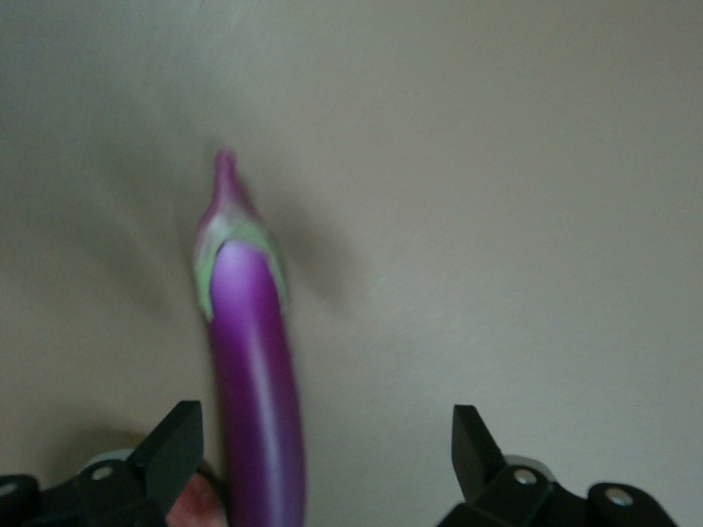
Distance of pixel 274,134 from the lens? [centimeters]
Its depth is about 20.5 centimeters.
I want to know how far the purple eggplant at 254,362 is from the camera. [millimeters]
About 186 millimeters from the camera.
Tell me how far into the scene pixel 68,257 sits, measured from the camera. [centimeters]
Its depth is about 20.1 centimeters.
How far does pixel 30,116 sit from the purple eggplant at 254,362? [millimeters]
approx 149 millimeters
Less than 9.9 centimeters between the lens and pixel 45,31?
No.
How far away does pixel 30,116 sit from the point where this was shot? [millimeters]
189 millimeters.
